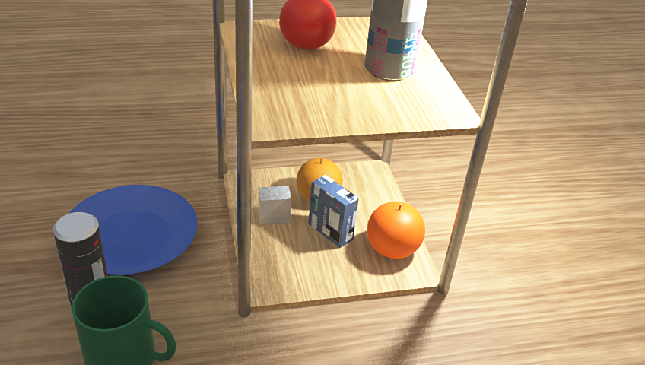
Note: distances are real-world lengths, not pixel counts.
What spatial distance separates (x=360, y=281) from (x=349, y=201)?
0.114 m

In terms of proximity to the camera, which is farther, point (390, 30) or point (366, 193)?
point (366, 193)

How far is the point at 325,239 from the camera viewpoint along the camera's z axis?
1.021 metres

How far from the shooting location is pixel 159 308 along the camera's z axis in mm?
908

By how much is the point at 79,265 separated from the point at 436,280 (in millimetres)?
481

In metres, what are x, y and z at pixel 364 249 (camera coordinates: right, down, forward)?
(0.063, 0.100, 1.010)

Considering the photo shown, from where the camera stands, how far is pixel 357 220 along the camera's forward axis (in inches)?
41.76

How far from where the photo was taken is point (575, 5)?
181.0 cm

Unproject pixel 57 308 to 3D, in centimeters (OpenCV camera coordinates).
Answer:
(-34.9, 16.6, 89.6)

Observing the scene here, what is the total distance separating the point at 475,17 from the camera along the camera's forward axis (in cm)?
170.4

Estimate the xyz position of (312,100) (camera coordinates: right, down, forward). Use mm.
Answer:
(-12, -98, 815)

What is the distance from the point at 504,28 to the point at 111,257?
615 mm

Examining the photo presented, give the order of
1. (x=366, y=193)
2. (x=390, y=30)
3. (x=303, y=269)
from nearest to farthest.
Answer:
(x=390, y=30), (x=303, y=269), (x=366, y=193)

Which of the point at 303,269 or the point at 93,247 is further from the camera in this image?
the point at 303,269

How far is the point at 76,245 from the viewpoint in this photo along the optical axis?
2.682 ft

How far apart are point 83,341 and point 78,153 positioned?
46.8 centimetres

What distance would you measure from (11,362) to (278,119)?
0.440 meters

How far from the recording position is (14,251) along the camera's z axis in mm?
971

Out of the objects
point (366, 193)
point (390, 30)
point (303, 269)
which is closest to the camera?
point (390, 30)

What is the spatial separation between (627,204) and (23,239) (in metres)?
0.967

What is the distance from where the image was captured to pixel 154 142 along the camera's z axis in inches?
47.19

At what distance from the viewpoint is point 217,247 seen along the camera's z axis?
1006 millimetres

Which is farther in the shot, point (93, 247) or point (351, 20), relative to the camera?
point (351, 20)
